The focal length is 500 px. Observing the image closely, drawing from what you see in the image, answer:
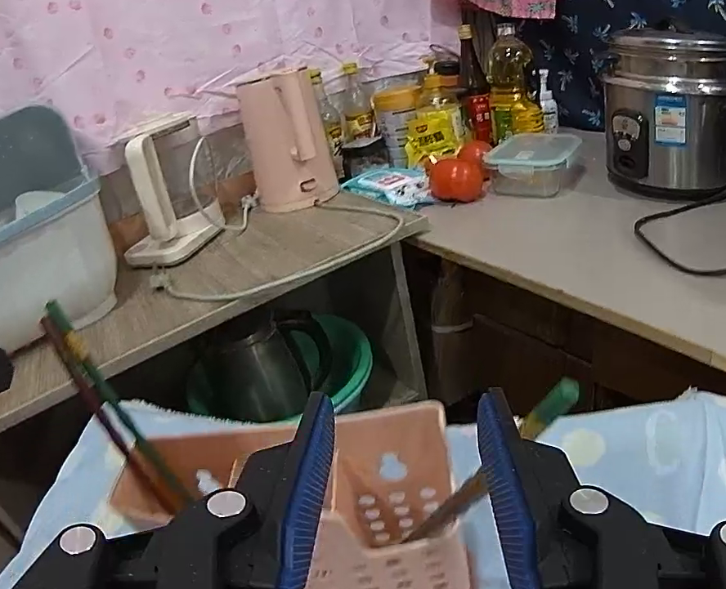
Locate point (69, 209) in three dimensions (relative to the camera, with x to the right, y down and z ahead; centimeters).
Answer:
(-38.3, -10.7, 57.3)

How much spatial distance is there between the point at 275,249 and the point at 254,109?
0.261m

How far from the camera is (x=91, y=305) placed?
2.133 ft

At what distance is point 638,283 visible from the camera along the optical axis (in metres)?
0.526

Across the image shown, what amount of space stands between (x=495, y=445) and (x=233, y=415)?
32.76 inches

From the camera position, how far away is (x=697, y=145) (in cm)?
62.0

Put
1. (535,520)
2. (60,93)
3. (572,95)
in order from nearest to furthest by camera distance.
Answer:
(535,520) → (60,93) → (572,95)

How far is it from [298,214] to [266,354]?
9.65 inches

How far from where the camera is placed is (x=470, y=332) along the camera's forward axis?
0.962 meters

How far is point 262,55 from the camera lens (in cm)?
91.3

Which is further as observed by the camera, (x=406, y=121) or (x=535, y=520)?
(x=406, y=121)

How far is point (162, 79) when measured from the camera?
82.1cm

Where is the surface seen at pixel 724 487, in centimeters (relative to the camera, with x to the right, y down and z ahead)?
(26.1, 14.5, 28.2)

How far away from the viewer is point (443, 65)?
1064 mm

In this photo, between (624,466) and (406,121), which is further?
(406,121)

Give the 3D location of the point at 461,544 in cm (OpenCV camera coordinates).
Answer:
(5.1, 13.5, 24.6)

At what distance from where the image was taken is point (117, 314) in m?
0.667

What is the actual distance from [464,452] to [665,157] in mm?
568

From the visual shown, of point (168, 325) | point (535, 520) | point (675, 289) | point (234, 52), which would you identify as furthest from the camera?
point (234, 52)

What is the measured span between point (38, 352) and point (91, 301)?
114 mm

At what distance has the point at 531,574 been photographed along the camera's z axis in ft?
0.214

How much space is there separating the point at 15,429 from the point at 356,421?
2.092 ft

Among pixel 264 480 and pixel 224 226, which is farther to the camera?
pixel 224 226
